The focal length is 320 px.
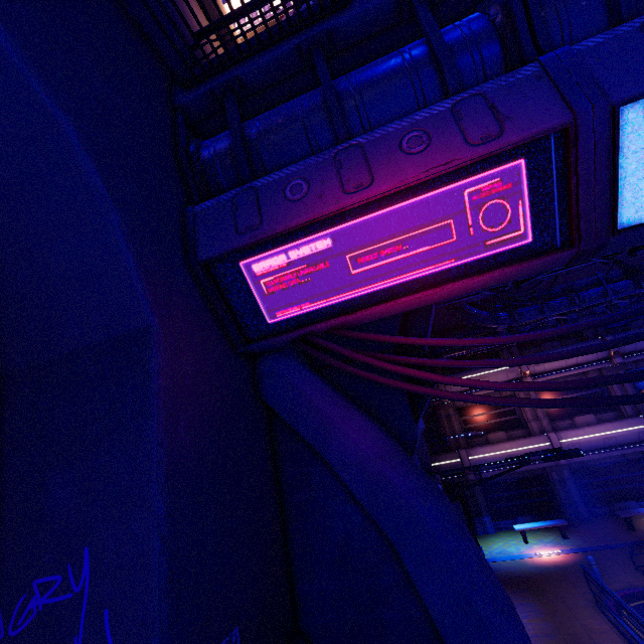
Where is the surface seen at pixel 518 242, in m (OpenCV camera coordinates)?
(2.48, -1.01, 4.06)

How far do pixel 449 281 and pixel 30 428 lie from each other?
211 inches

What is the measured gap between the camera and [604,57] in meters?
3.47

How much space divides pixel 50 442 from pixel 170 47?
6.75m

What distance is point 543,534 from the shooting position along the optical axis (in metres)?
17.2

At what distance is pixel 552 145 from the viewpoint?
11.7 feet

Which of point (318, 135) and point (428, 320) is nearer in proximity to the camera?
point (318, 135)

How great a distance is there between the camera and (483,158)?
3590 millimetres

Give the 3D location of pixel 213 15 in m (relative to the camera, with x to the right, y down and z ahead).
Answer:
(-2.88, -8.16, 8.57)

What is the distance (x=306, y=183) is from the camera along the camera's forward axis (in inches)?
166

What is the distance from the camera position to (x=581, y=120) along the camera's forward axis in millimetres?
3385

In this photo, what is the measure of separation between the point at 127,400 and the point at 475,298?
14600 mm

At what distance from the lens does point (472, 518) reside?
19422mm

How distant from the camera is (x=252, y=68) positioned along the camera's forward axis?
5.00 meters

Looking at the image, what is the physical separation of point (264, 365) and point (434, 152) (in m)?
3.89

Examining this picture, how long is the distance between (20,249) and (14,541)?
312 centimetres

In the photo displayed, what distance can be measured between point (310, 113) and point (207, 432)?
4.63 meters

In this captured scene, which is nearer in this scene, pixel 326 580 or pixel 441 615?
pixel 441 615

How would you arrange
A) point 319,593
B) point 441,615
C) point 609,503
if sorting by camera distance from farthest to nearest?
point 609,503
point 319,593
point 441,615

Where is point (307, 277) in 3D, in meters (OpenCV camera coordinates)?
(-0.20, -0.62, 4.48)

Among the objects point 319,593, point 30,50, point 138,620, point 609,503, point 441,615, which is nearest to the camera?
point 138,620

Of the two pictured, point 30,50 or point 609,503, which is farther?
point 609,503

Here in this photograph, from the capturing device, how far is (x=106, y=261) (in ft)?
11.6
